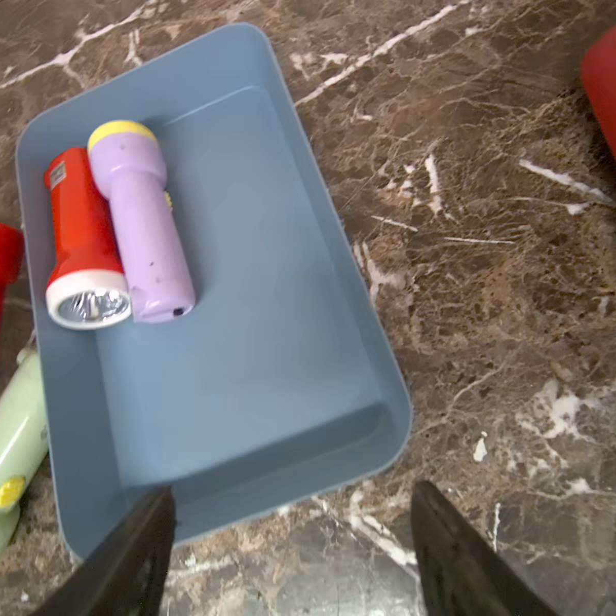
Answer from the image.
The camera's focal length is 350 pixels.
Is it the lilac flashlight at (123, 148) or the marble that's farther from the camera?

lilac flashlight

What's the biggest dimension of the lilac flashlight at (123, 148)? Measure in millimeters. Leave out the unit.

124

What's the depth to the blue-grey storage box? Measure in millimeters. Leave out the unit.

213

